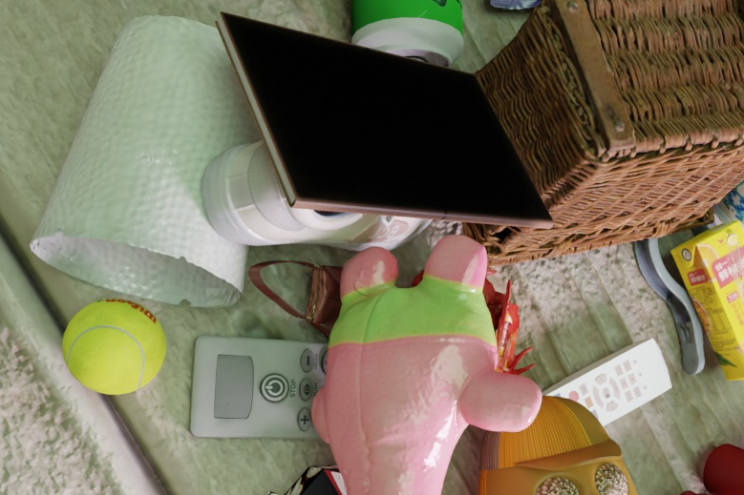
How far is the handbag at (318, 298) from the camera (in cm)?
63.2
